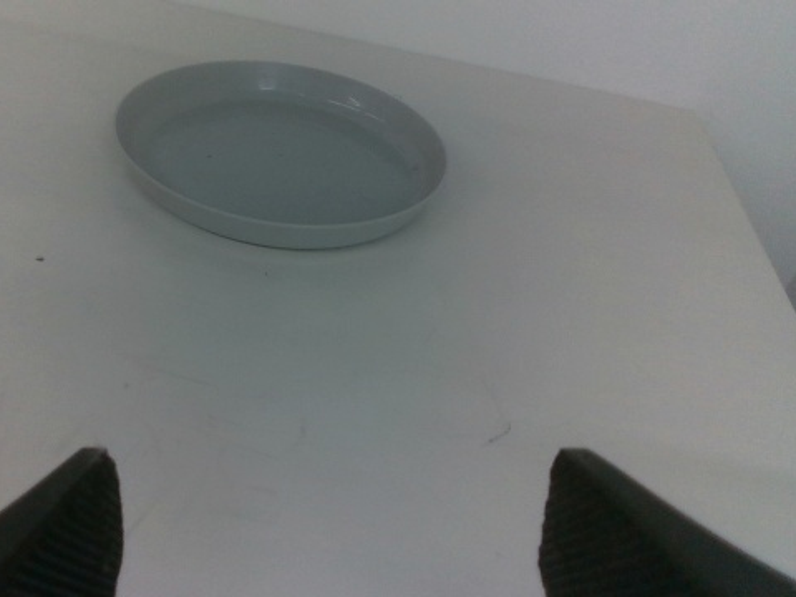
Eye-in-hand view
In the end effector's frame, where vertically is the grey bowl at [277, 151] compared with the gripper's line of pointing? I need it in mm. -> 4 millimetres up
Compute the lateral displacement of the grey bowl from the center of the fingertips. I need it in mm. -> 19 millimetres to the left
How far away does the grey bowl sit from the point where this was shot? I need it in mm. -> around 438 millimetres
